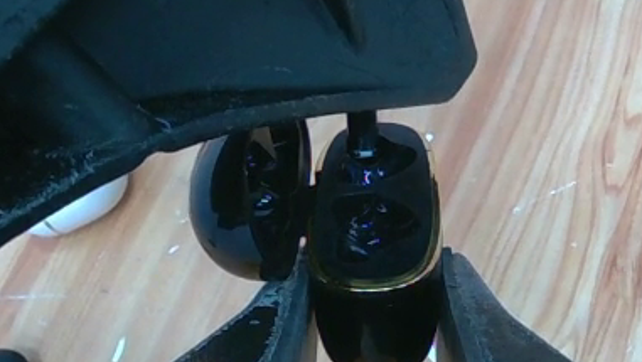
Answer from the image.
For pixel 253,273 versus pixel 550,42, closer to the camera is pixel 253,273.
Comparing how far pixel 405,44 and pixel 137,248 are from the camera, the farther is pixel 137,248.
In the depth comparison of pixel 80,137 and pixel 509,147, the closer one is pixel 80,137.
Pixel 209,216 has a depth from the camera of 119 mm.
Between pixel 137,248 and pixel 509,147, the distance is 136 mm.
